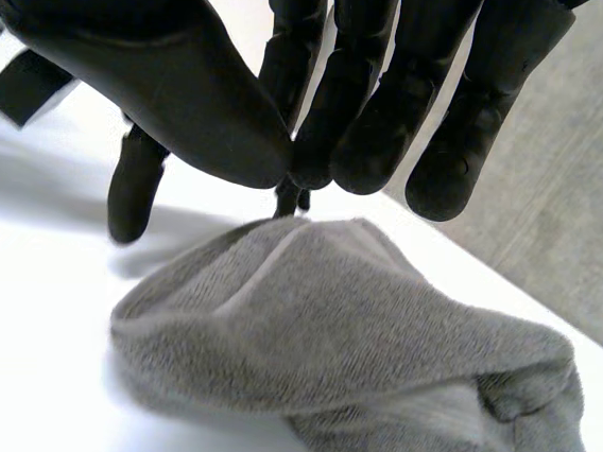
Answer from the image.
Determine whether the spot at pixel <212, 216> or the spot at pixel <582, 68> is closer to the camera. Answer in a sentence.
The nearer one is the spot at pixel <212, 216>.

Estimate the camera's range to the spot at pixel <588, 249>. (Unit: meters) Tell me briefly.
Around 0.599 m.

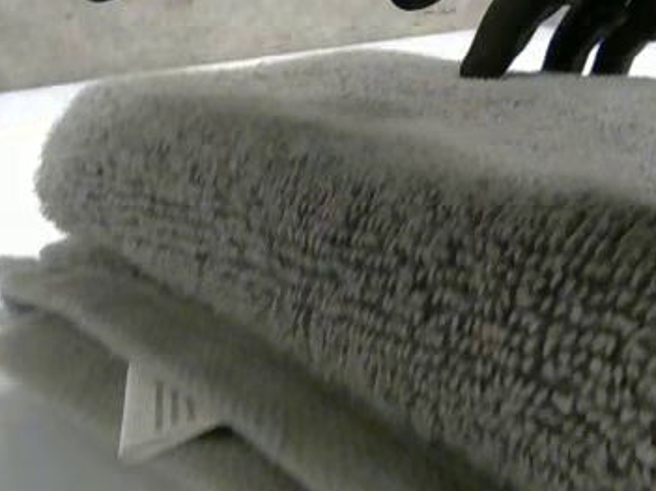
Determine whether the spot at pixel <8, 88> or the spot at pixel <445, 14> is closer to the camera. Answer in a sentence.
The nearer one is the spot at pixel <8, 88>.

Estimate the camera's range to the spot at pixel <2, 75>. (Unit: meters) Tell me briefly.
Around 0.609 m.

